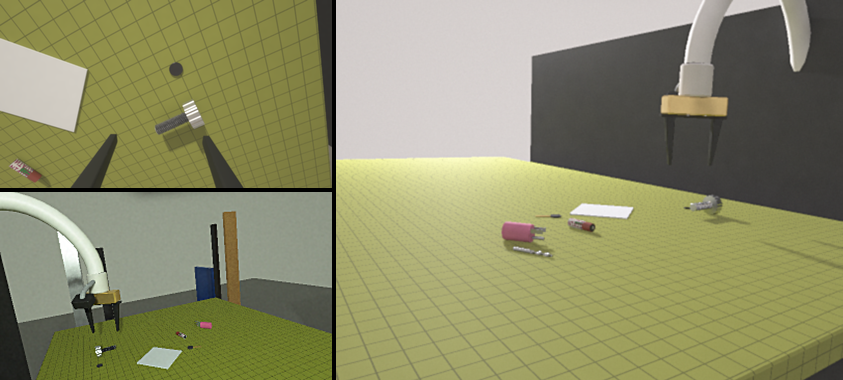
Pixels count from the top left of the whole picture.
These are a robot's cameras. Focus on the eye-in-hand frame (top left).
When you look at this photo, can you tell me which of the two, the coin at pixel column 176, row 69 or the battery at pixel column 25, row 170, is positioned farther away from the camera that took it? Answer in a sentence. It would be the battery.
Say the depth of the tile at pixel column 40, row 86. (in centimeters) Answer in a sentence. That's 22.0 centimeters.
Please identify which of the bolt at pixel column 181, row 118 and pixel column 302, row 149 is nearest the camera. Tell me briefly. Closer: the bolt at pixel column 181, row 118
Could you estimate how far pixel column 188, row 12 is from the camera in centimeters? Answer in a sentence. Pixel column 188, row 12 sits about 18.9 centimeters away.
Pixel column 281, row 46 and pixel column 161, row 141: which of them is farther from the lens? Answer in a sentence. Pixel column 161, row 141 is farther.
In this picture, how far from the camera is pixel column 52, row 21 in centimeters? Tell me briefly. 19.1 centimeters from the camera.
What's the distance from my viewpoint to pixel column 35, row 155 in centimeters? Tell me briefly. Roughly 27.1 centimeters.
